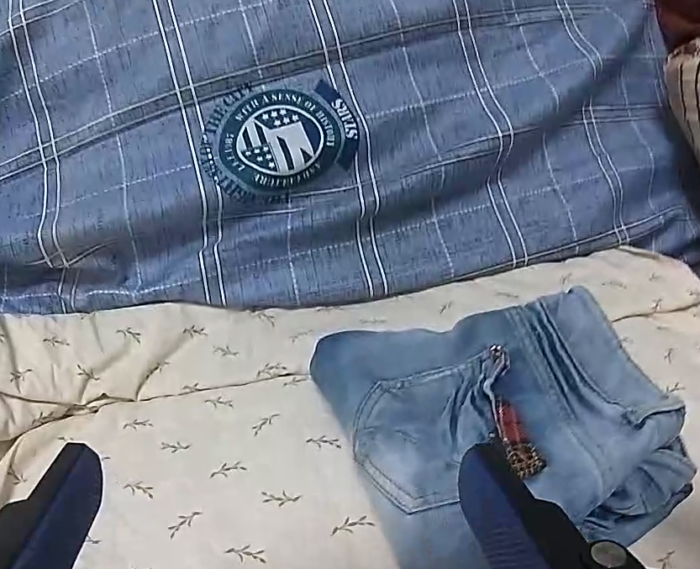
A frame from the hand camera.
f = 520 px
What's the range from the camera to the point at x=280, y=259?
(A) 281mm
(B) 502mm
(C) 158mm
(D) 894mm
B
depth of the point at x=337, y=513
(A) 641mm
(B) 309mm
B
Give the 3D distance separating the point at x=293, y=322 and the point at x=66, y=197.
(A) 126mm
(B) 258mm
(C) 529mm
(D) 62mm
B
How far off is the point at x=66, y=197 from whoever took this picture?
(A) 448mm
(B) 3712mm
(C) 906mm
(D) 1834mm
A
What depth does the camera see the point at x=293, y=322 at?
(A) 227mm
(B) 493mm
B
